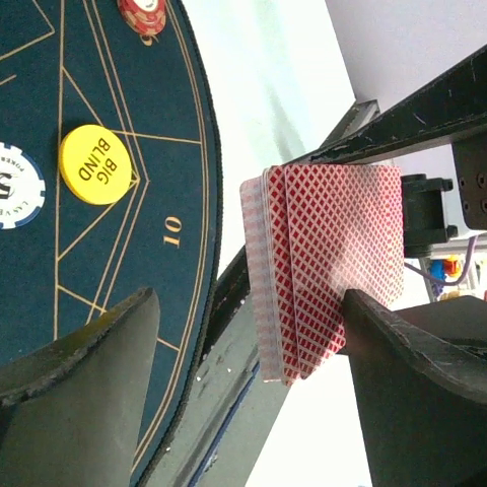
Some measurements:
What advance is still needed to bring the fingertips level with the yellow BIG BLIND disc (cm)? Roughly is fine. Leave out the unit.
13
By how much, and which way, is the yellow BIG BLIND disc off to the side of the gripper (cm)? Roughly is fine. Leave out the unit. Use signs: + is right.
-10
